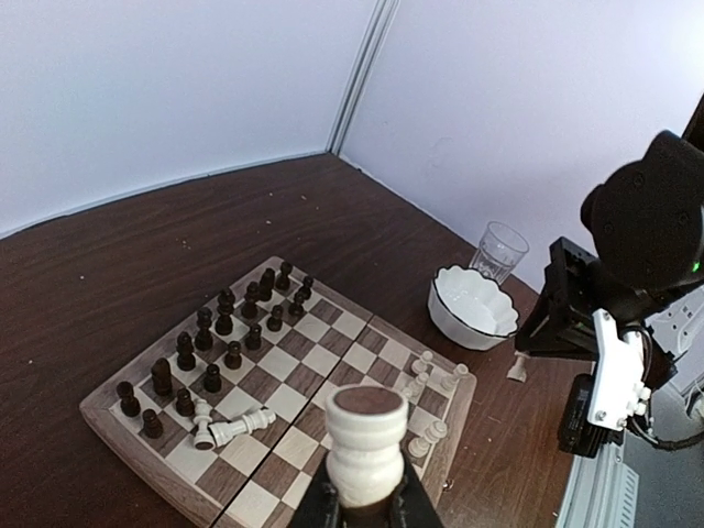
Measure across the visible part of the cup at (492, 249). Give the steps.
Real span ≈ 7.2 cm
Opposite edges: (479, 243), (518, 262)
Apparent span = √((518 - 479)² + (262 - 243)²) = 43 px
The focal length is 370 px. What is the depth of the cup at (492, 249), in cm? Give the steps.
Distance = focal length × real span / apparent span = 370 × 7.2 / 43 = 62.0 cm
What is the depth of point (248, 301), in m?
0.350
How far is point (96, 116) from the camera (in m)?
0.382
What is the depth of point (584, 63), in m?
0.512
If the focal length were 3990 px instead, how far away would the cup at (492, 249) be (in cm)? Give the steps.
Distance = focal length × real span / apparent span = 3990 × 7.2 / 43 = 668.1 cm
